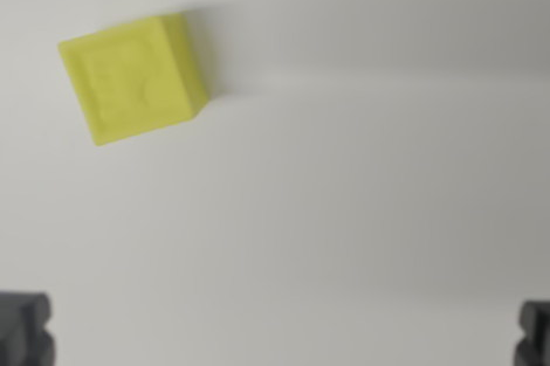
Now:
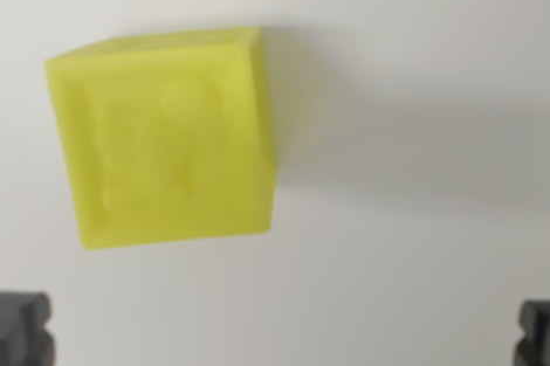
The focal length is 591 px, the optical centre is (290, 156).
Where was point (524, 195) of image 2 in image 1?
[364, 86]
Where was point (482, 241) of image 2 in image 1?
[346, 121]
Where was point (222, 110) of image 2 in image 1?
[154, 54]
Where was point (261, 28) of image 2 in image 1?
[181, 12]
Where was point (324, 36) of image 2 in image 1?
[220, 10]
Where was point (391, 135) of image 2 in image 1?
[273, 63]
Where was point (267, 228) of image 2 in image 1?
[193, 117]
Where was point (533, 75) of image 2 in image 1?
[349, 10]
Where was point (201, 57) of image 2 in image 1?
[137, 27]
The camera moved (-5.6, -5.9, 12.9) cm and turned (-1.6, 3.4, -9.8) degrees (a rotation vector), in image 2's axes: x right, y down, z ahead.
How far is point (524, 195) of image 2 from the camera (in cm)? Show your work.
Match in image 1: (364, 86)
Lens distortion: small
Without the rotation = (364, 86) rotated by (1.6, -3.4, 9.8) degrees = (341, 80)
Disparity in x = 341 - 524 = -183 px
Pixels from centre = 341 - 290 = 51 px
Depth = (focal length * move right - pixels from centre * move ahead) / disparity = (591 * (-5.6) - 51 * 12.9) / (-183) = (-3309.6 - 657.9) / (-183) = -3967.5 / (-183) = 21.7 cm
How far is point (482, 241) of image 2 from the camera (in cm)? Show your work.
Match in image 1: (346, 121)
Lens distortion: small
Without the rotation = (346, 121) rotated by (1.6, -3.4, 9.8) degrees = (318, 112)
Disparity in x = 318 - 482 = -164 px
Pixels from centre = 318 - 290 = 28 px
Depth = (focal length * move right - pixels from centre * move ahead) / disparity = (591 * (-5.6) - 28 * 12.9) / (-164) = (-3309.6 - 361.2) / (-164) = -3670.8 / (-164) = 22.4 cm
